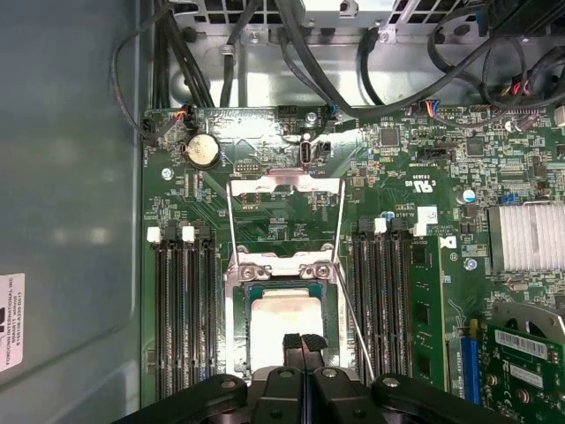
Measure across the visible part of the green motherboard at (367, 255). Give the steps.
True size: about 22.4 cm
Endpoints: (142, 255), (490, 255)
Size in pixels = 490 - 142 = 348 px
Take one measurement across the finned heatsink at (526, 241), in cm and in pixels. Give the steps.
True size: about 4.2 cm
Endpoints: (526, 205), (526, 270)
Size in pixels = 270 - 205 = 65 px
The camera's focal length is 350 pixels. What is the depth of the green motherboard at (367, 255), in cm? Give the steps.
Depth = focal length * true size / size in pixels = 350 * 22.4 / 348 = 22.5 cm
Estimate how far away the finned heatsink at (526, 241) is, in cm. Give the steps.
Depth = focal length * true size / size in pixels = 350 * 4.2 / 65 = 22.6 cm
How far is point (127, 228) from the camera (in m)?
0.207
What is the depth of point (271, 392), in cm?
10.2
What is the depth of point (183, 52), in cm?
24.0
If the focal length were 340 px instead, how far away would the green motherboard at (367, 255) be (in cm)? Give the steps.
Depth = focal length * true size / size in pixels = 340 * 22.4 / 348 = 21.9 cm
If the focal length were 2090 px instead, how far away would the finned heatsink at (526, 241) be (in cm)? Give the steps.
Depth = focal length * true size / size in pixels = 2090 * 4.2 / 65 = 135.0 cm
